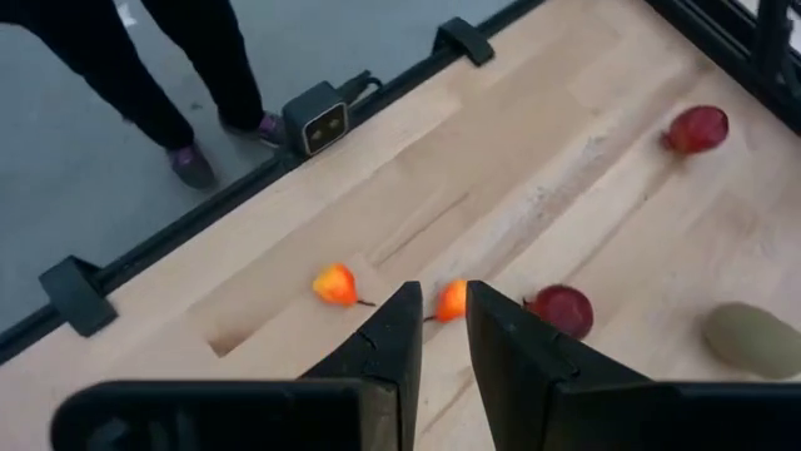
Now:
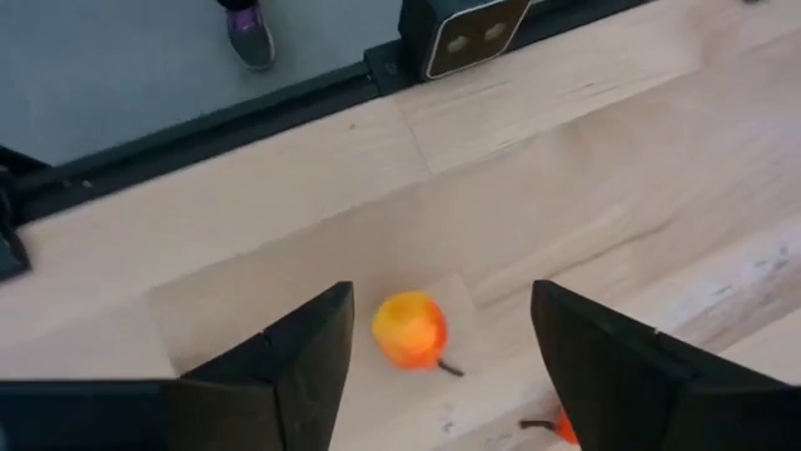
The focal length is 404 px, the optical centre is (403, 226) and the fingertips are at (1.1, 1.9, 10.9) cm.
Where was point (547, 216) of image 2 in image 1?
[400, 207]
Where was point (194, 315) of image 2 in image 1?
[216, 315]
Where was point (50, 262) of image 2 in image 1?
[127, 309]
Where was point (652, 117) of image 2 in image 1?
[444, 139]
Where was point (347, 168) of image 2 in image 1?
[280, 213]
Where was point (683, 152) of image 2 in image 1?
[467, 152]
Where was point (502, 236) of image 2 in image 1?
[377, 225]
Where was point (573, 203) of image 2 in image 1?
[413, 196]
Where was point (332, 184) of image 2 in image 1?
[274, 224]
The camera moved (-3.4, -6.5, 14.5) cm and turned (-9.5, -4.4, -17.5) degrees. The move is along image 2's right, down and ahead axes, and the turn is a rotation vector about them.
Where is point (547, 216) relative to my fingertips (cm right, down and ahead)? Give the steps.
In image 1: (400, 207)
Lens distortion: small
With the camera's turn undone = (400, 207) rotated by (9.5, 4.4, 17.5) degrees = (447, 144)
Shift in x = 447 - 547 = -100 px
Pixels from centre = 447 - 403 = 44 px
Depth = (focal length * move right - pixels from centre * move ahead) / shift = (404 * (-3.4) - 44 * 14.5) / (-100) = (-1373.6 - 638) / (-100) = -2011.6 / (-100) = 20.1 cm
Right of the camera = (x - centre x) * depth / focal length = (547 - 403) * 20.1 / 404 = 7.2 cm
Down from the camera = (y - centre y) * depth / focal length = (216 - 226) * 20.1 / 404 = -0.5 cm
Offset = (right, down, depth) - fingertips = (7.2, -0.5, 20.1) - (1.1, 1.9, 10.9) = (6.1, -2.4, 9.2) cm
Between the fingers? no
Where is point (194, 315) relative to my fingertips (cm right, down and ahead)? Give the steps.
In image 1: (216, 315)
Lens distortion: small
With the camera's turn undone = (216, 315) rotated by (9.5, 4.4, 17.5) degrees = (247, 193)
Shift in y = 193 - 315 = -122 px
Pixels from centre = 193 - 226 = -33 px
Depth = (focal length * move down - pixels from centre * move ahead) / shift = (404 * (-6.5) - (-33) * 14.5) / (-122) = (-2626 - (-478.5)) / (-122) = -2147.5 / (-122) = 17.6 cm
Right of the camera = (x - centre x) * depth / focal length = (194 - 403) * 17.6 / 404 = -9.1 cm
Down from the camera = (y - centre y) * depth / focal length = (315 - 226) * 17.6 / 404 = 3.9 cm
Offset = (right, down, depth) - fingertips = (-9.1, 3.9, 17.6) - (1.1, 1.9, 10.9) = (-10.2, 2.0, 6.7) cm
Between the fingers? no
